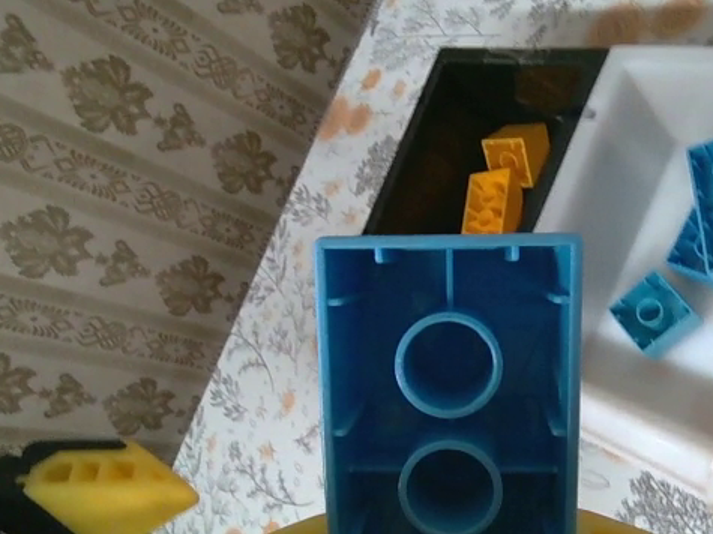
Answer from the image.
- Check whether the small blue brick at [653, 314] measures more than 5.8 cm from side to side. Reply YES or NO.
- NO.
